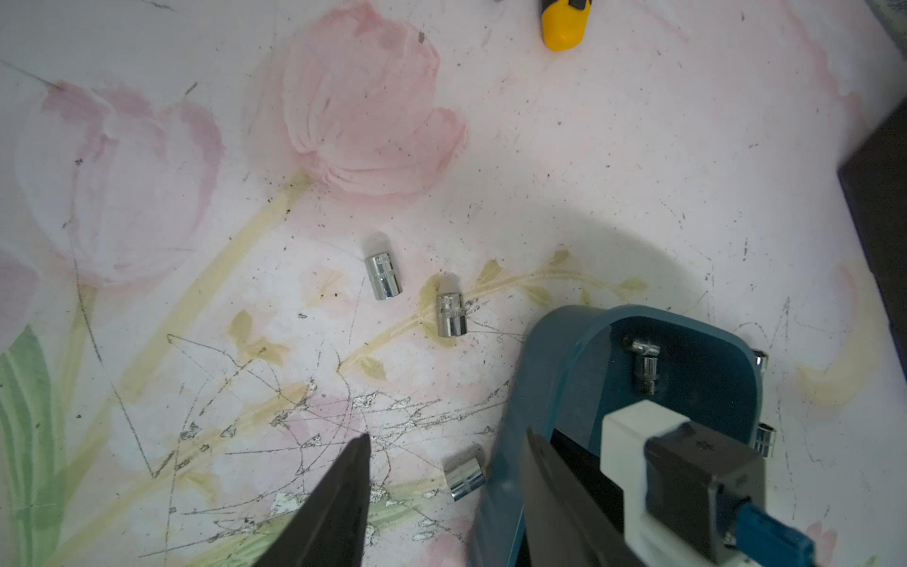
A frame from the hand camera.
the small ridged socket seen at (x=379, y=266) offset left or right - 41 millimeters left
the small ridged socket seen at (x=379, y=266) range from camera - 192 millimeters
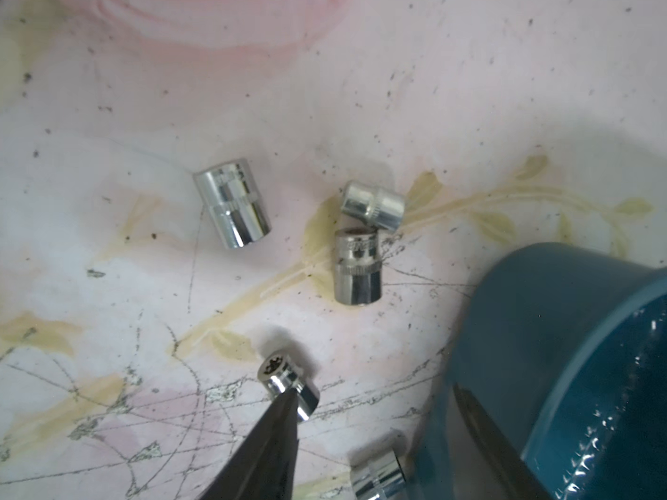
the smaller chrome socket seen at (x=281, y=376) offset left or right - 37 millimeters left
the smaller chrome socket seen at (x=281, y=376) range from camera - 128 millimeters
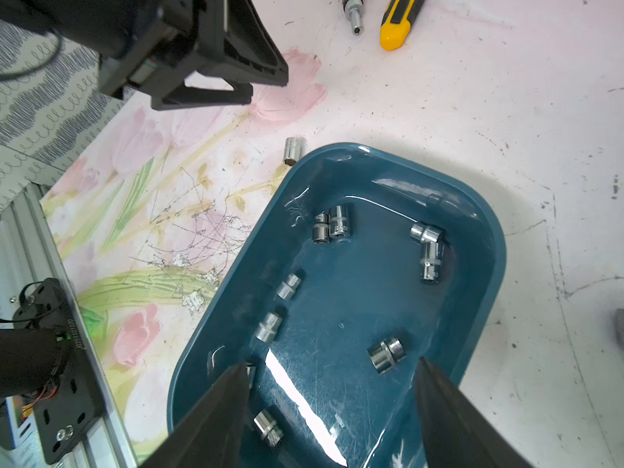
the smaller socket seen at (x=265, y=423) offset left or right - 52 millimeters left
the smaller socket seen at (x=265, y=423) range from camera - 214 millimeters
